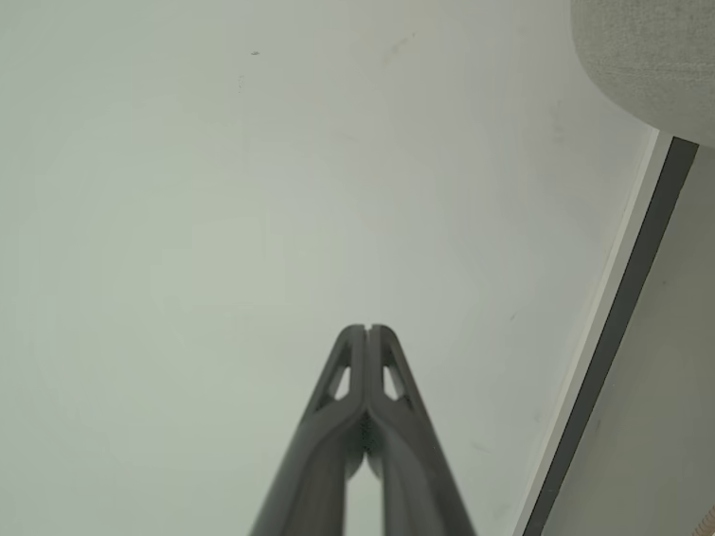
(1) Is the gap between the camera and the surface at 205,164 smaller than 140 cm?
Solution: Yes
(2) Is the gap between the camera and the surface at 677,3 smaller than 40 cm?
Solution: Yes
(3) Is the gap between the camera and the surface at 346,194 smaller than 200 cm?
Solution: Yes
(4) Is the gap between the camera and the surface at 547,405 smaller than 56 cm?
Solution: No
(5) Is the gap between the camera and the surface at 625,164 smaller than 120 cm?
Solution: Yes
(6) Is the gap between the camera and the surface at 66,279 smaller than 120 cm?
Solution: Yes
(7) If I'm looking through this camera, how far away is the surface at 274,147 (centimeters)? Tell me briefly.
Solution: About 61.2 cm.
